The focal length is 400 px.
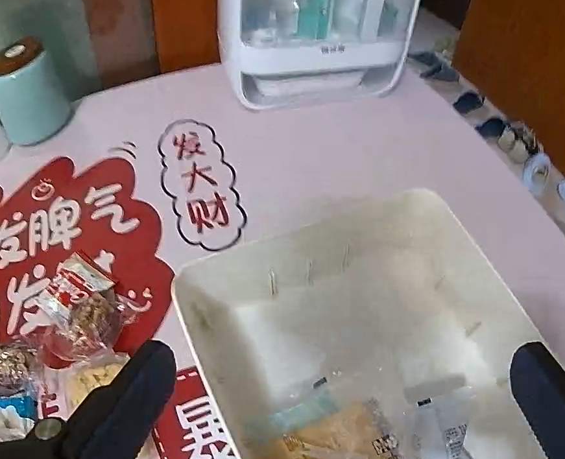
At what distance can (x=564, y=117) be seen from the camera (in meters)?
1.44

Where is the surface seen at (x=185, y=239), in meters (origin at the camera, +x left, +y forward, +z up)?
(0.102, 0.413, -0.010)

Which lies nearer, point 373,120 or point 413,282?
point 413,282

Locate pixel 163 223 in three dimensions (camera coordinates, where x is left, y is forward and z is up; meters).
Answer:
(0.131, 0.425, 0.006)

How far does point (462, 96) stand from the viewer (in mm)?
1799

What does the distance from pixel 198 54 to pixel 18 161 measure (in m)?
0.34

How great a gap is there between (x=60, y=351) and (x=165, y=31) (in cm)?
49.5

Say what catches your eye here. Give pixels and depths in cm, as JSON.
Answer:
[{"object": "white snack pack", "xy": [445, 435], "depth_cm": 24.6}, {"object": "teal canister", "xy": [30, 91], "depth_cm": 44.1}, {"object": "white bin", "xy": [218, 312], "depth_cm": 34.2}]

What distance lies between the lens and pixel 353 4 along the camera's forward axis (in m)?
0.45

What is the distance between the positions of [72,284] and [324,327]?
0.25 meters

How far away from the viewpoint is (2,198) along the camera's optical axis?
442 mm

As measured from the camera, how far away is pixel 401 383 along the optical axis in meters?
0.28

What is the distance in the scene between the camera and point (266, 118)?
535 mm

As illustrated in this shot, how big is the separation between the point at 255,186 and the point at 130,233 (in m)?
0.15

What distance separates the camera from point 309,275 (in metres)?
0.37

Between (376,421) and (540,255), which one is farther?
(540,255)

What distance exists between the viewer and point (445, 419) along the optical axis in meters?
0.26

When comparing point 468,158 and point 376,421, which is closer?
point 376,421
